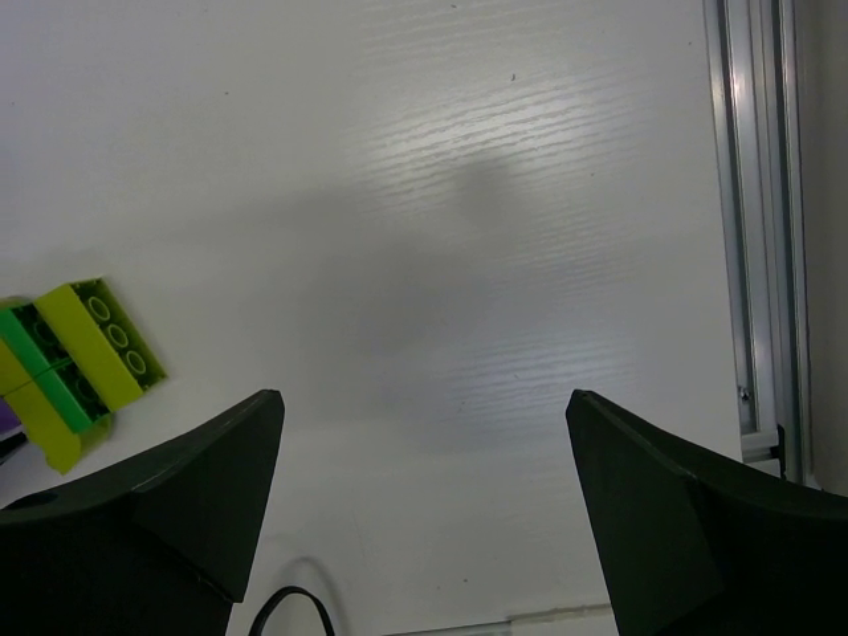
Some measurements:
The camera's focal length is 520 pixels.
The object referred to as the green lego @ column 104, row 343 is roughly 0.06 m long.
